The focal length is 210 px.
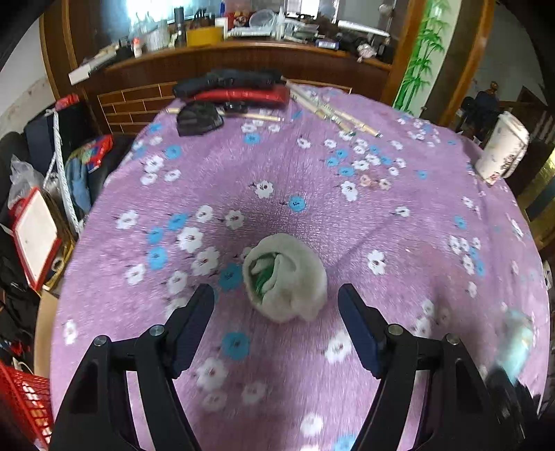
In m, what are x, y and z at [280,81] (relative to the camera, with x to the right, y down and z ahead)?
(0.007, -0.264, 0.310)

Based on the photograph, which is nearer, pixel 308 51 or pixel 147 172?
pixel 147 172

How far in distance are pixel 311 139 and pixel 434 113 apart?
692mm

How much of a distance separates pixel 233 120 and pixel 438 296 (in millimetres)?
358

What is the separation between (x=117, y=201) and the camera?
197 mm

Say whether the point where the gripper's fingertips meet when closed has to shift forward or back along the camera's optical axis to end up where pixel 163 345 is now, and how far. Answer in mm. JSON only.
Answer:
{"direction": "back", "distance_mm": 66}

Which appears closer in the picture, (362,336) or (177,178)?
(362,336)

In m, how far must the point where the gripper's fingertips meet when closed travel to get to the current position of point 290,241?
0.030

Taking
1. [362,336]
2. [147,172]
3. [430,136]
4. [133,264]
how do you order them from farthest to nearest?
[430,136] > [147,172] > [133,264] > [362,336]

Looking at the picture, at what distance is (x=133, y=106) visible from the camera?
558 millimetres

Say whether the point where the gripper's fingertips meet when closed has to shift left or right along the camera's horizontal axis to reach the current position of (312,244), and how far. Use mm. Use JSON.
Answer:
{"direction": "right", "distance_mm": 33}

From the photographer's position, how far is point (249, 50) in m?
0.406

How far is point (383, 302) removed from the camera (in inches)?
6.57

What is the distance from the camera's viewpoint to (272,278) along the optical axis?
0.131m

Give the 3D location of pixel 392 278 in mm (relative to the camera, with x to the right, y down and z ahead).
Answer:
(111, 45, 179)

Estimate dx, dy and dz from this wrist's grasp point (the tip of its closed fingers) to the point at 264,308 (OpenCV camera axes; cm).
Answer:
(-0.8, 1.8, 0.7)

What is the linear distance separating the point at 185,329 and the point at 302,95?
1.343 ft

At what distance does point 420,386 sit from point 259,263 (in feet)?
0.624

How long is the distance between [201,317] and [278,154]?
21.5 centimetres

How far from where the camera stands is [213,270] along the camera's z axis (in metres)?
0.171

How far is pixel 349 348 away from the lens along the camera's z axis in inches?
5.72

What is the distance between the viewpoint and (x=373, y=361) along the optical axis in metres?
0.064

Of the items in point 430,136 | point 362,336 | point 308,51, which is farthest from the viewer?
point 308,51

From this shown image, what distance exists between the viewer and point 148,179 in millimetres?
216

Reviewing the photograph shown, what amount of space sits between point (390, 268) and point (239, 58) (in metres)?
0.588

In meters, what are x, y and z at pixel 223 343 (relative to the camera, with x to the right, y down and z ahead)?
(-0.040, 0.086, 0.142)

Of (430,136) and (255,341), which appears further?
(430,136)
